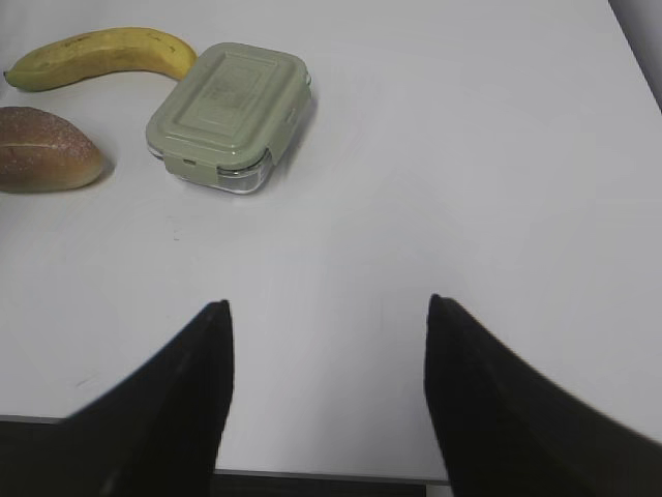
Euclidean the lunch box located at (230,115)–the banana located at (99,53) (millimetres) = 193
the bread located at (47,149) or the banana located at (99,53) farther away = banana
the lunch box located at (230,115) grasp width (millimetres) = 108
